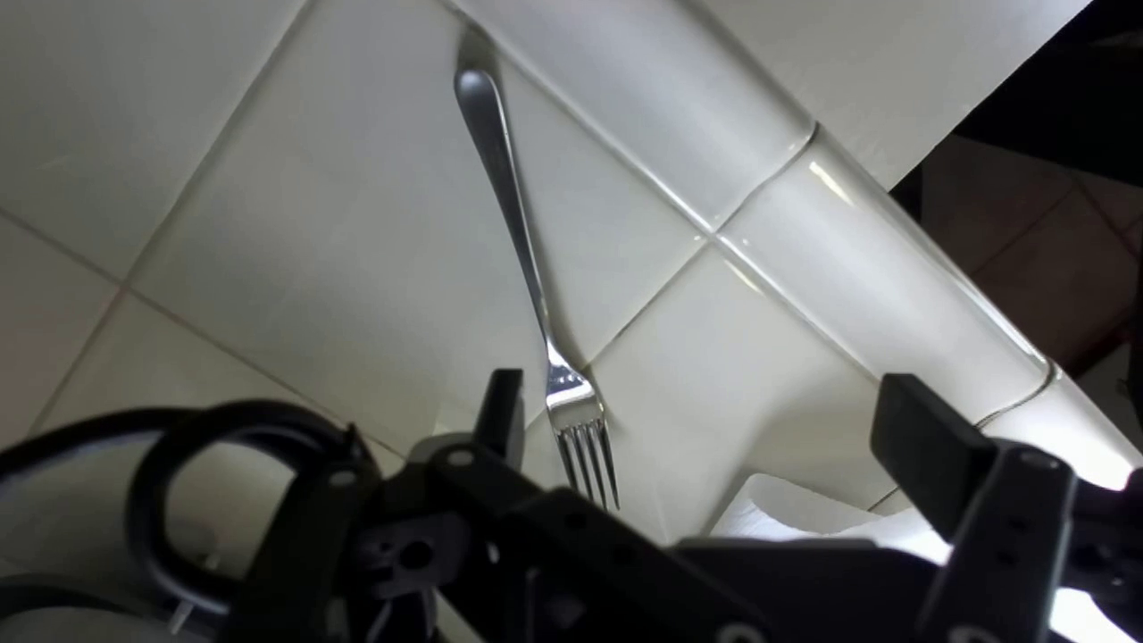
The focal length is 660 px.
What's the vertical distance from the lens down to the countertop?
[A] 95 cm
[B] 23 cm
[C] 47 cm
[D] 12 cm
[B] 23 cm

